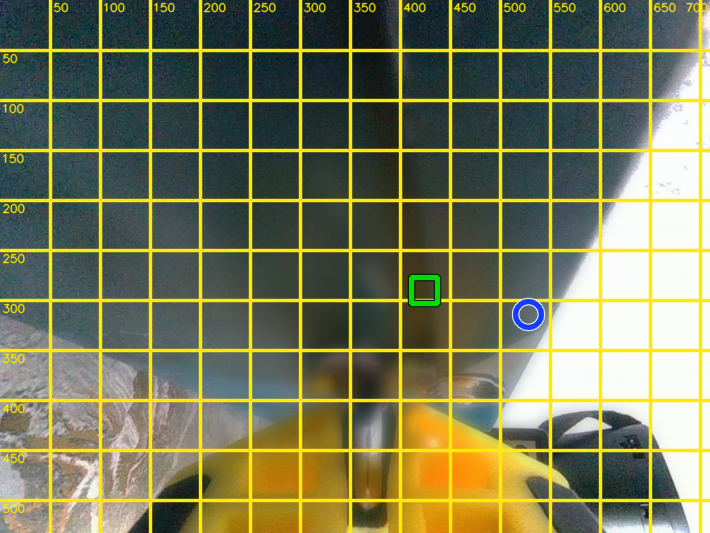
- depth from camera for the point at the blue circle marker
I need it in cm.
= 7.2
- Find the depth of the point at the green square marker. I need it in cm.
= 6.4
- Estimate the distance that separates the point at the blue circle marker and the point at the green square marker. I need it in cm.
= 2.0
